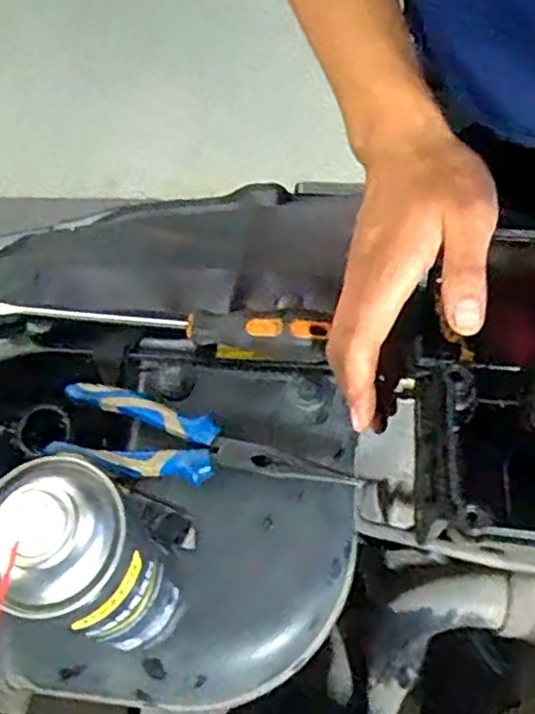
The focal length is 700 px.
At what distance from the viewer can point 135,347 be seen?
49.1 centimetres

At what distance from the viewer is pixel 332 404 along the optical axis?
46.5cm

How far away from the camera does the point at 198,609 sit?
0.418 metres

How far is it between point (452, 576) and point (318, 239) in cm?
39.5

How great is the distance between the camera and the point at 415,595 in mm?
510

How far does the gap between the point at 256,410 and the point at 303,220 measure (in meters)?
0.353

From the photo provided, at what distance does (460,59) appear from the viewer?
44.2 cm

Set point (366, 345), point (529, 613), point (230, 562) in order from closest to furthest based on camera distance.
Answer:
point (366, 345) → point (230, 562) → point (529, 613)

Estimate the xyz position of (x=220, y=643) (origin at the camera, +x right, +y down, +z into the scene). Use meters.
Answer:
(-0.028, 0.163, 0.414)

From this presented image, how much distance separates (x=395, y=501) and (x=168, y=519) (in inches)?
7.74

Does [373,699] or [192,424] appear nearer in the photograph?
[192,424]

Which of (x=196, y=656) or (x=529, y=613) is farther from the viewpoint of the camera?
(x=529, y=613)

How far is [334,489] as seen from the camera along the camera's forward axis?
1.484ft

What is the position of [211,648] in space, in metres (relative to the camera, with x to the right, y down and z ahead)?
(-0.033, 0.165, 0.413)

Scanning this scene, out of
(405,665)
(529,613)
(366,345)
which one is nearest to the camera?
(366,345)

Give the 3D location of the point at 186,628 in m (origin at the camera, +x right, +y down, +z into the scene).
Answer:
(-0.048, 0.155, 0.414)

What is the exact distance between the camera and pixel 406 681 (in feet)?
1.873

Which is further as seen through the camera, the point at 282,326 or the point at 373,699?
the point at 373,699

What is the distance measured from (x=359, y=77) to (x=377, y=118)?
0.035 m

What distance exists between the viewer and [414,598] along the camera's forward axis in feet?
1.671

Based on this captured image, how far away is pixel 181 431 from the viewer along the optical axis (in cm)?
44.9

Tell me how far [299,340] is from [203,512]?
12.5 cm

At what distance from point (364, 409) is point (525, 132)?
0.213 meters
